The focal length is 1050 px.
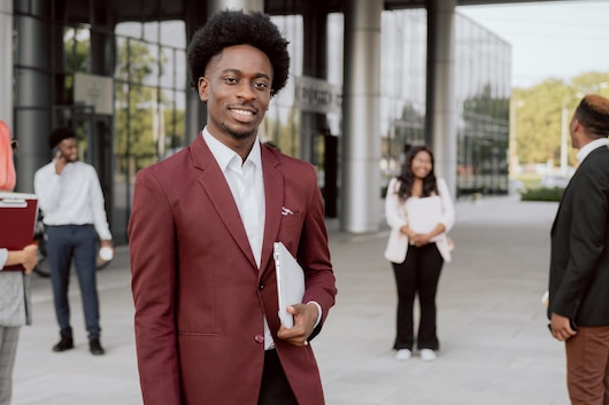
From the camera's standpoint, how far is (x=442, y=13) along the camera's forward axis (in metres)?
34.8

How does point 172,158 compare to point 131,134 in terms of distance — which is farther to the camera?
point 131,134

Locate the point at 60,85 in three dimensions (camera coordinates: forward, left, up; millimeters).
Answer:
(19696, 4592, 2204)

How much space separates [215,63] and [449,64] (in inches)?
1294

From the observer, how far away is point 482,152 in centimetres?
5234

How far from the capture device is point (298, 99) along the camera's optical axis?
28935 millimetres

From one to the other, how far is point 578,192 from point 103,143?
16884 millimetres

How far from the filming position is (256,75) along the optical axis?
2991 millimetres

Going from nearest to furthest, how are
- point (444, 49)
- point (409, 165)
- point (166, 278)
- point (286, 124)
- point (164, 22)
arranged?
point (166, 278) → point (409, 165) → point (164, 22) → point (286, 124) → point (444, 49)

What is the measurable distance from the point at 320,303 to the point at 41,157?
17.0 metres

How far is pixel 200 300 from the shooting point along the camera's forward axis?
2943 millimetres

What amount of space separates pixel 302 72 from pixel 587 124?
24832 millimetres

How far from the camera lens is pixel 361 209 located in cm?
2617

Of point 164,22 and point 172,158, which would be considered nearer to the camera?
point 172,158

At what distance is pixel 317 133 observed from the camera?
30.9 meters

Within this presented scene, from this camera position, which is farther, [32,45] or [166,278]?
[32,45]

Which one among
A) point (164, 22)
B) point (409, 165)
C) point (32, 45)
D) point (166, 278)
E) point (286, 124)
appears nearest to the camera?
point (166, 278)

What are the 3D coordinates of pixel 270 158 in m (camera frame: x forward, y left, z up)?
(3.12, 0.10, 0.13)

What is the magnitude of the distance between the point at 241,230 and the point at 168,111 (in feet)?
67.6

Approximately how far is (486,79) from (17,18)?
37.7 m

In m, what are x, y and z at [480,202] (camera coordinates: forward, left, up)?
(47.06, -7.91, 0.00)

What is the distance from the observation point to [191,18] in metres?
24.0

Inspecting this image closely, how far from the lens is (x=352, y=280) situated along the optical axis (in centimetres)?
1596
